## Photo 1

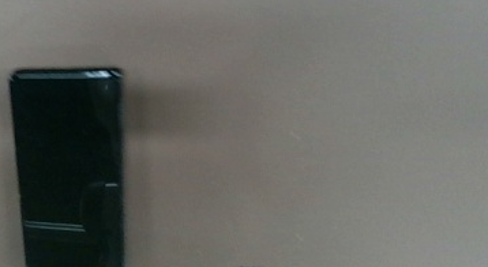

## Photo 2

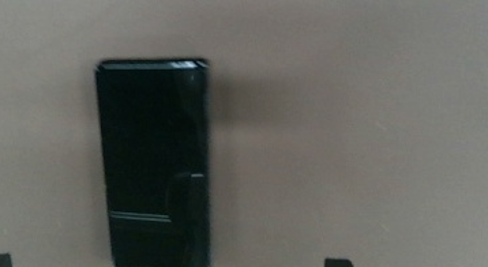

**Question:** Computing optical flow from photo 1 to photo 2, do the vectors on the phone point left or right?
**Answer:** right

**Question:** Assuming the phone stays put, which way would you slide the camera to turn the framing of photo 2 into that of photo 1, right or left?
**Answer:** right

